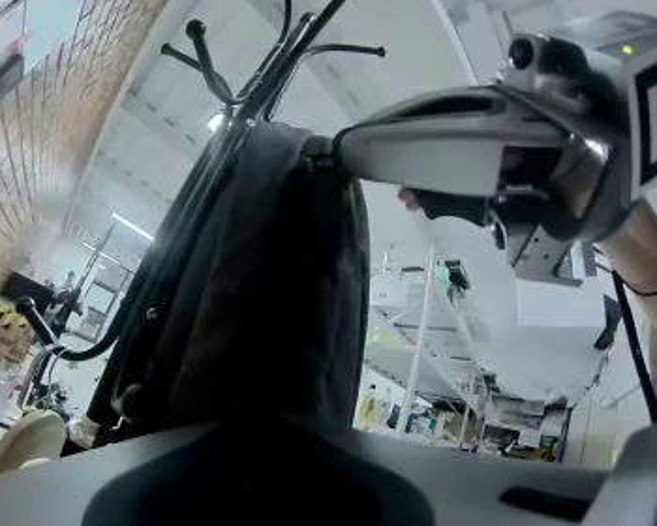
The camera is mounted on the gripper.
Say which is more distant from the camera: the point at (92, 433) or the point at (156, 49). Answer in a sentence.
Looking at the point at (92, 433) and the point at (156, 49), the one further back is the point at (156, 49).
the point at (139, 290) vs the point at (107, 102), which is further away
Answer in a sentence.
Given the point at (139, 290) and the point at (107, 102), the farther one from the lens is the point at (107, 102).
Measure how far the point at (139, 290) and the point at (464, 149) are from each other. Answer in a sentence.
Measured point to point, the point at (139, 290) and the point at (464, 149) are 0.25m apart.
camera to the point at (70, 168) distance pls
Answer in a sentence.
The camera sees the point at (70, 168) at a depth of 1.46m.
Is it the case that the point at (464, 149) lies farther from the camera than the point at (438, 310)? Answer yes or no.
No
Tell me how far it is between the point at (92, 433) and the point at (156, 49). Answer in a sentence.
The distance of the point at (92, 433) from the point at (156, 49) is about 2.40m.
